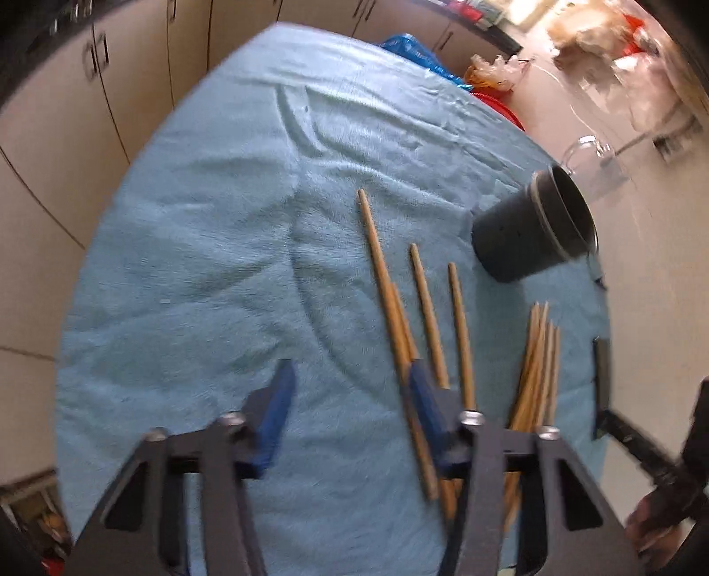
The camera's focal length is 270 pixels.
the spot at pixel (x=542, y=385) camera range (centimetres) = 21.7
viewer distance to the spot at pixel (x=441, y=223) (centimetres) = 22.4
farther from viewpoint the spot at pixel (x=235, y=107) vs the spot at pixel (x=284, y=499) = spot at pixel (x=235, y=107)
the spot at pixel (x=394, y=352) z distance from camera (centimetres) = 17.5
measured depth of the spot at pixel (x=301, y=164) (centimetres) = 19.1
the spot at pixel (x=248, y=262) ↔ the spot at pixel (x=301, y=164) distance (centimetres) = 9.1
